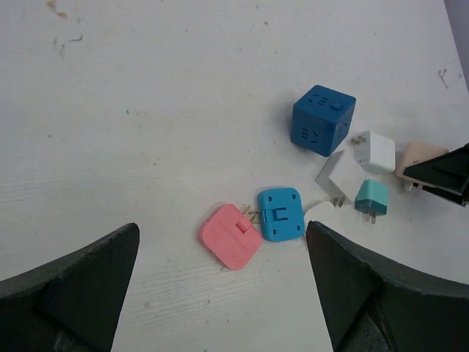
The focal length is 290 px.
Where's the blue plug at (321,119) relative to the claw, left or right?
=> Right
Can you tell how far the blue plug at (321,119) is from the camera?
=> 33.5 centimetres
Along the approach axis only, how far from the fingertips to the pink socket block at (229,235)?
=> 8.3 centimetres
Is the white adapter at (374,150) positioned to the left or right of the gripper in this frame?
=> Right
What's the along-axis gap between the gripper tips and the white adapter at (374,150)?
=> 22.9 centimetres
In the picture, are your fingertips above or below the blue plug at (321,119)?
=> Below
